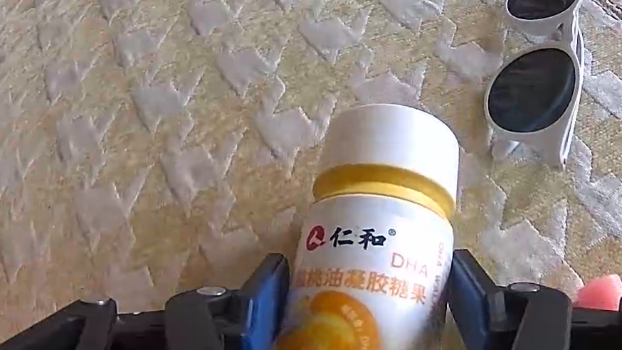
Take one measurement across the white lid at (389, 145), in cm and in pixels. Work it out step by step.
Physical size ≈ 3.9 cm
Edge pixels: (326, 131), (458, 161)
Size in pixels = sqrt((458 - 326)^2 + (161 - 131)^2) = 135 px
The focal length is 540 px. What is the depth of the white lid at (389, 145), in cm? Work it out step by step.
Distance from the camera = focal length * physical size / size in pixels = 540 * 3.9 / 135 = 15.6 cm
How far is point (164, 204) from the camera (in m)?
0.200
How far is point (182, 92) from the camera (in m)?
0.234
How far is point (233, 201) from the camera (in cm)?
20.0
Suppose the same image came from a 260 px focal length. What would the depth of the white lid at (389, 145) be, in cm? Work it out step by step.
Distance from the camera = focal length * physical size / size in pixels = 260 * 3.9 / 135 = 7.5 cm
